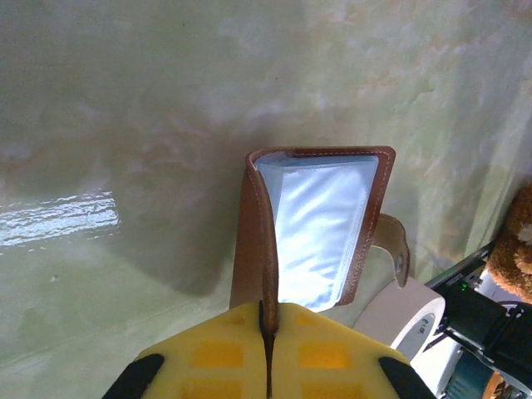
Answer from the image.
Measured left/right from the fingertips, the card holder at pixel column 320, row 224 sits 2.4 centimeters right.
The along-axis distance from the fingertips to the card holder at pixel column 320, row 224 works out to 6.2 centimeters.
